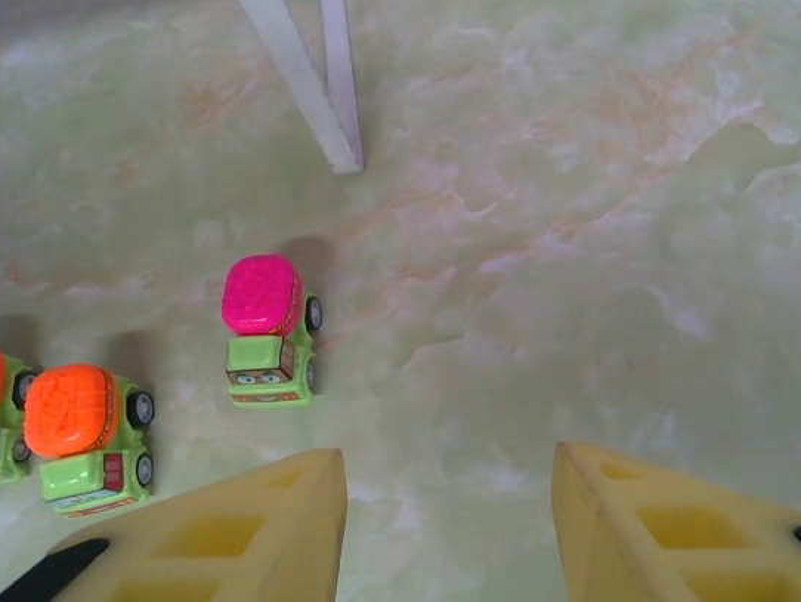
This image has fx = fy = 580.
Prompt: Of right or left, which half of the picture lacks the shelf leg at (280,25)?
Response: right

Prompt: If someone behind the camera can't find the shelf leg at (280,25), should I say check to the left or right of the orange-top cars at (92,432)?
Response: right

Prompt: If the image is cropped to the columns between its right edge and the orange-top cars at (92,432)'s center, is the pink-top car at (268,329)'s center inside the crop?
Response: yes

